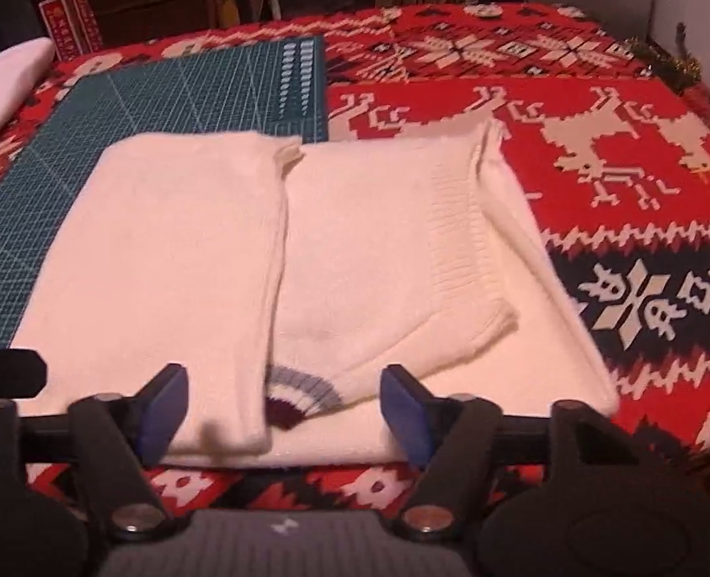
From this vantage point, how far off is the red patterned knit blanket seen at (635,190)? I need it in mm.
300 mm.

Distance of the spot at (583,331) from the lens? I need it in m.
0.207 m.

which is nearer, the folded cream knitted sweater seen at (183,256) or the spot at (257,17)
The folded cream knitted sweater seen at (183,256).

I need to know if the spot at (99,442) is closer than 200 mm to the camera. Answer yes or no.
Yes.

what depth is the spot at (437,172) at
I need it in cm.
29.1 cm.

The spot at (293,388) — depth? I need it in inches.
8.0 in.

